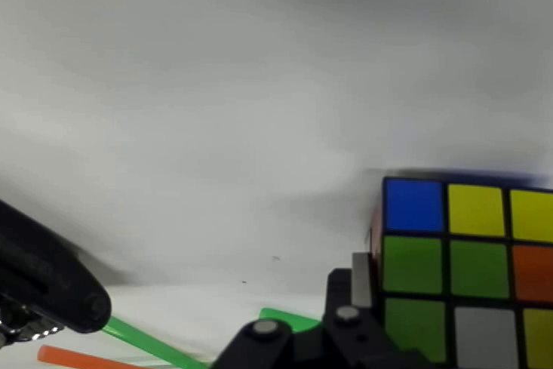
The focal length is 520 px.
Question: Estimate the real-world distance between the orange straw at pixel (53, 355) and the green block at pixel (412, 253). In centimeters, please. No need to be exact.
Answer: The green block at pixel (412, 253) lies at a distance from the orange straw at pixel (53, 355) of about 19 cm.

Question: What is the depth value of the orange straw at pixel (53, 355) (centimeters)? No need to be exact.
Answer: The orange straw at pixel (53, 355) lies at roughly 24 cm from the camera.

